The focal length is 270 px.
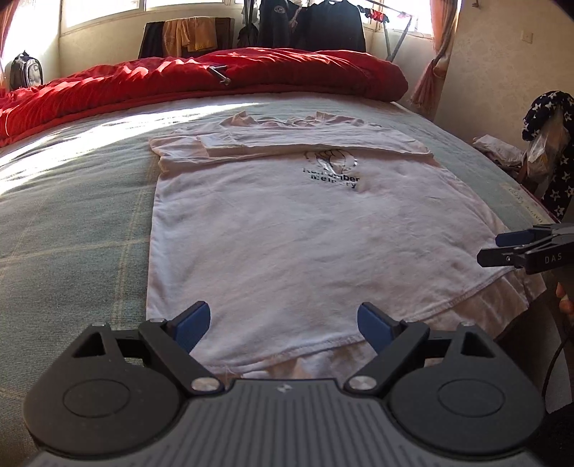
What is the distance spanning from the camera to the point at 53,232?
20.9cm

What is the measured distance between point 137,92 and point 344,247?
0.78m

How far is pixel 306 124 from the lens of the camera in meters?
0.50

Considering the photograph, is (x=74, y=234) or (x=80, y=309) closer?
(x=80, y=309)

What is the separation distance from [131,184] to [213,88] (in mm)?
576

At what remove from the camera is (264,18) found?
1.19m

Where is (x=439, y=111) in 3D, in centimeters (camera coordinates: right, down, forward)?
(121.8, -102.7, 164.6)

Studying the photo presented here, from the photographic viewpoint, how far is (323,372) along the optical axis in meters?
0.15

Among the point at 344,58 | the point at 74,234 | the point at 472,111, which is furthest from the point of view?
the point at 472,111

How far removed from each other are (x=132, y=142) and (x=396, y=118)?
0.73m

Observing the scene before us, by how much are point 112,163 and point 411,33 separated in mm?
2583

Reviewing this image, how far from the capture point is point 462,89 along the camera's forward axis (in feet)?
4.48

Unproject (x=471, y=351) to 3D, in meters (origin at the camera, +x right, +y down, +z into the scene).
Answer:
(0.063, 0.036, 0.068)

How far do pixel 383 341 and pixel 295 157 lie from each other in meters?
0.30

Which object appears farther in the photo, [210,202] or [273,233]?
[210,202]

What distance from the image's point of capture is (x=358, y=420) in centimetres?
4.7

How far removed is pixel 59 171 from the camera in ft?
1.05

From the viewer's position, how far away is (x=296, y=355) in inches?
6.03

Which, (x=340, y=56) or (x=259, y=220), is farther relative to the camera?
(x=340, y=56)

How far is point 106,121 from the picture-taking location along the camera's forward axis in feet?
1.70

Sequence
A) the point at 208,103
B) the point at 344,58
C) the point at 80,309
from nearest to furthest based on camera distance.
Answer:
the point at 80,309, the point at 208,103, the point at 344,58

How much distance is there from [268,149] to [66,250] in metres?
0.28

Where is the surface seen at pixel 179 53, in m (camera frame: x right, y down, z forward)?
(-0.687, -1.246, 1.338)
